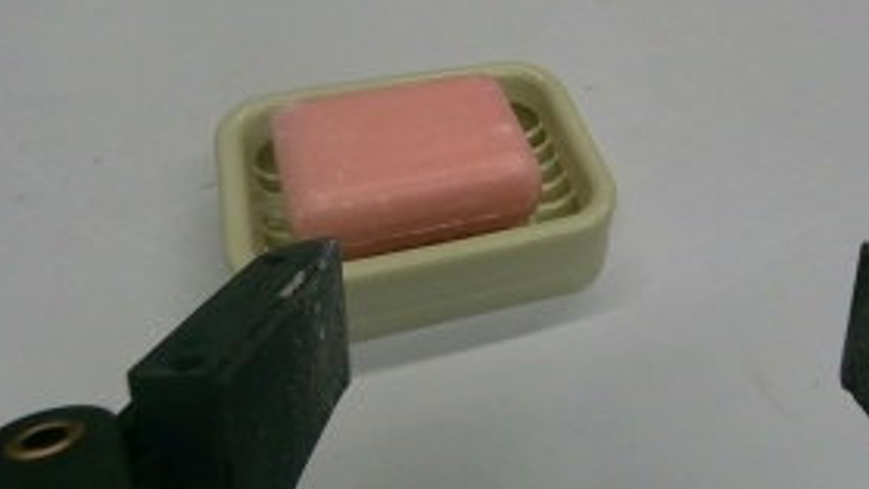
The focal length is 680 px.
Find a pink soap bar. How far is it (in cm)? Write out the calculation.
Location: (406, 169)
Edges: (281, 188), (523, 142)
Size in the image = sqrt((523 - 281)^2 + (188 - 142)^2) = 246 px
True size ≈ 7.3 cm
Distance from the camera = focal length * true size / size in the image = 680 * 7.3 / 246 = 20.2 cm
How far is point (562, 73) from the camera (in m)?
0.304
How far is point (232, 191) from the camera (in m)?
0.205
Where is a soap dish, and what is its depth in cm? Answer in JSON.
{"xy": [462, 278], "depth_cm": 20.7}
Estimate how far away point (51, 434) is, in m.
0.063
